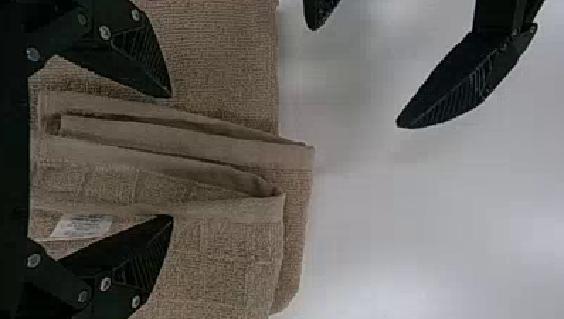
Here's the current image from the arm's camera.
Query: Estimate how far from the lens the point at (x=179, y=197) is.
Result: Looks like 0.220 m.
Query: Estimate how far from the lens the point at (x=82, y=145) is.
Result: Looks like 0.203 m.
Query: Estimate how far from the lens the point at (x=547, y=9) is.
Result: Looks like 0.307 m.
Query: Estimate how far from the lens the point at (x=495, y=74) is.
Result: Looks like 0.182 m.
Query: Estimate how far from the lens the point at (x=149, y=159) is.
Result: Looks like 0.214 m.
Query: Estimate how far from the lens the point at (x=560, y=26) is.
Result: Looks like 0.314 m.
